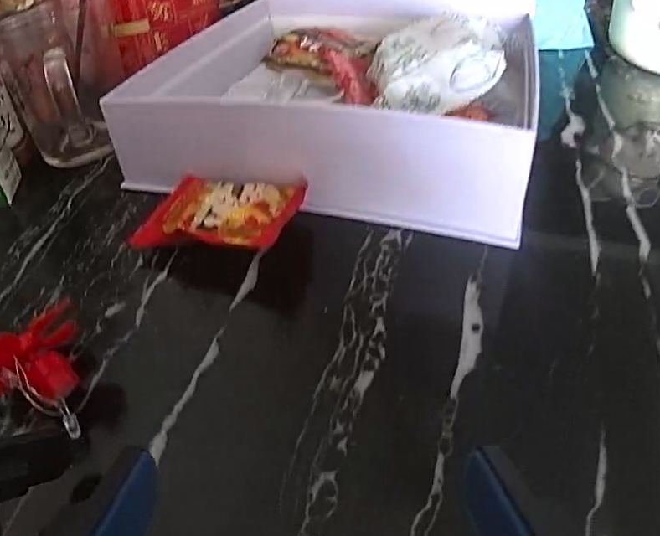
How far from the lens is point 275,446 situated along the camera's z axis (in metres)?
0.16

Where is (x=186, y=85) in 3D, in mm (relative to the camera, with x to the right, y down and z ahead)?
(-94, -124, 320)

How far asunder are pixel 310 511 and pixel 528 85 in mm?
257

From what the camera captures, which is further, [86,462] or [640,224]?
[640,224]

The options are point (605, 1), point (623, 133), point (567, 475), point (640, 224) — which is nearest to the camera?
point (567, 475)

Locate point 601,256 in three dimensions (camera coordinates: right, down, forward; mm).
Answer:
(129, -8, 221)

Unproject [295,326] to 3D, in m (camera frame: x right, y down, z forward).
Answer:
(-0.014, 0.023, 0.201)

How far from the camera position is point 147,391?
18.2cm

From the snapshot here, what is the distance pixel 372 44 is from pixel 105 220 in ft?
0.73

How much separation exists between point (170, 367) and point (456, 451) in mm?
111

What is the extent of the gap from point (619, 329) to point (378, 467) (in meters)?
0.12

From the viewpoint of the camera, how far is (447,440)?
160 millimetres

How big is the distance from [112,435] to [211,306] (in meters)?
0.07

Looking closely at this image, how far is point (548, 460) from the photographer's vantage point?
0.15 metres

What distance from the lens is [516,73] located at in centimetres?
30.9

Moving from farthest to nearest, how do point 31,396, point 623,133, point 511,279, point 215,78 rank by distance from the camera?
point 215,78 > point 623,133 > point 511,279 > point 31,396

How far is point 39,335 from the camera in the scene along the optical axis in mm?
174

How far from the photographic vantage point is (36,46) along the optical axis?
30.7cm

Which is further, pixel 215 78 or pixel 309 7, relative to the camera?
pixel 309 7

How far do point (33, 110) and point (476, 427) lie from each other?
312 mm

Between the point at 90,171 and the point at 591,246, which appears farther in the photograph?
the point at 90,171

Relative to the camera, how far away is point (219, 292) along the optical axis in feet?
0.72

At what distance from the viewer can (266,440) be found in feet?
0.54
